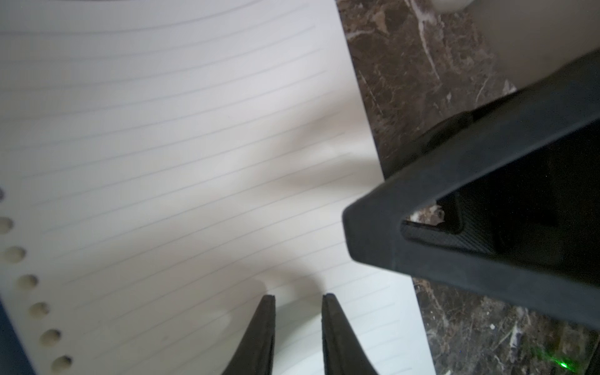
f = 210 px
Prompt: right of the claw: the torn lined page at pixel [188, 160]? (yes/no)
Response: no

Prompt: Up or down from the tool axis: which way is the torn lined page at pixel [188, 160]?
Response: up

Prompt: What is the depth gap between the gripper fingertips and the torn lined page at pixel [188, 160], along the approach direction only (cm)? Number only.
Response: 2.4

